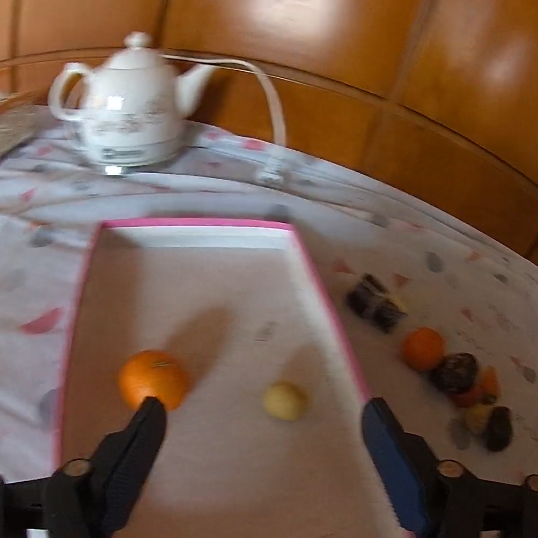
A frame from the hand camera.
<question>If a person looks straight into the lens, is the small yellow-green fruit at 286,402 on their left side relative to the orange at 152,373?</question>
<answer>yes</answer>
<question>With fake shallow focus locked on the nearest part of the scene, which of the small yellow-green fruit at 286,402 or the white kettle would look crisper?</question>
<answer>the small yellow-green fruit</answer>
<question>If the white kettle stays put and the small yellow-green fruit at 286,402 is nudged sideways toward it, is the small yellow-green fruit at 286,402 nudged right or left?</question>
<answer>left</answer>
<question>Which way must the camera pan, right or left, for the orange at 152,373 to arrive at the middle of the frame?</question>
<answer>left</answer>
<question>Were the white kettle exchanged with an item placed at the very middle of the picture, in which direction, left or right, would the white kettle be carried?</question>
<answer>right</answer>
